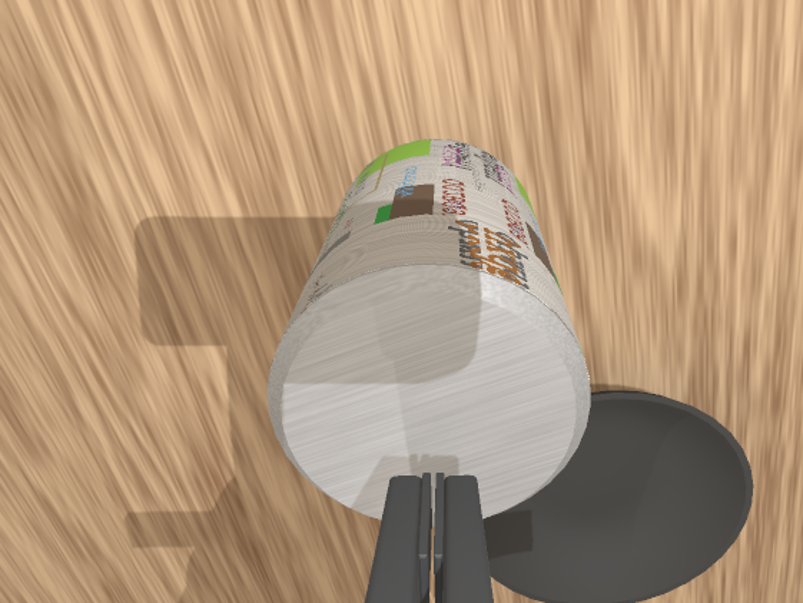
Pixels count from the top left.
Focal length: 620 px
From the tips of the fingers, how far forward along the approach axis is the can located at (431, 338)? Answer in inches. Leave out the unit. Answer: 0.6
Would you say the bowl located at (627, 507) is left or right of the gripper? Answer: right
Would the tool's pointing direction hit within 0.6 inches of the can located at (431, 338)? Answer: no
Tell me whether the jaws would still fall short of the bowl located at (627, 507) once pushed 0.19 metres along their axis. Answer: no
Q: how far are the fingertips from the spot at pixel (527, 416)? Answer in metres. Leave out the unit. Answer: 0.027
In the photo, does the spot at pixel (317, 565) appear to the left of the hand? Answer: yes
